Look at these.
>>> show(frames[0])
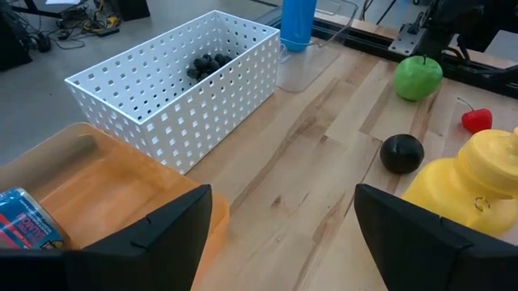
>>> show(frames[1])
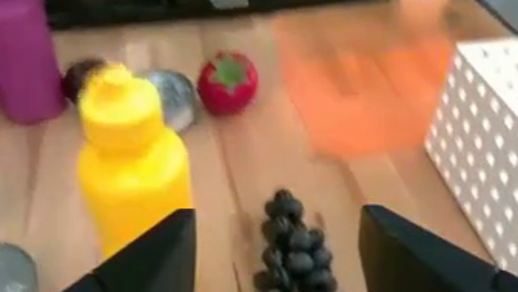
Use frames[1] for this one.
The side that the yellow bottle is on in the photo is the left.
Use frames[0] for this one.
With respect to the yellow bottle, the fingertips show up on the left side of the frame.
